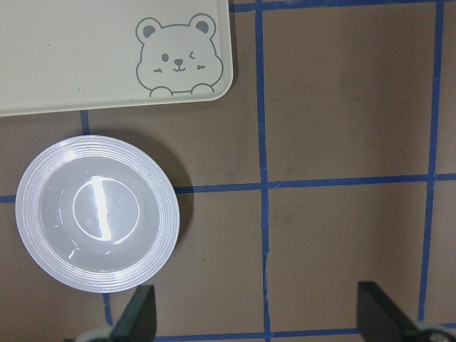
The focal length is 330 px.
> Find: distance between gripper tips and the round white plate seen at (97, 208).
0.374 m
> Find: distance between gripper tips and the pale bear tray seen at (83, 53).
0.406 m
